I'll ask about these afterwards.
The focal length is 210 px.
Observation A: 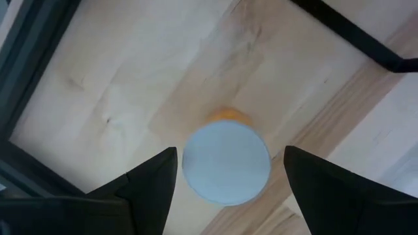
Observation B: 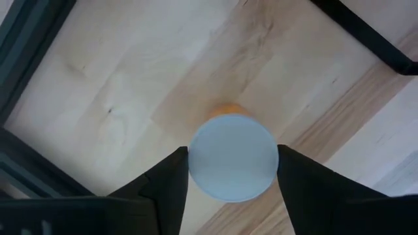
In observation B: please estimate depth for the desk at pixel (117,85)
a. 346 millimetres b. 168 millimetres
b. 168 millimetres
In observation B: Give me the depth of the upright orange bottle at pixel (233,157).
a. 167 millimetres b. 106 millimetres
b. 106 millimetres
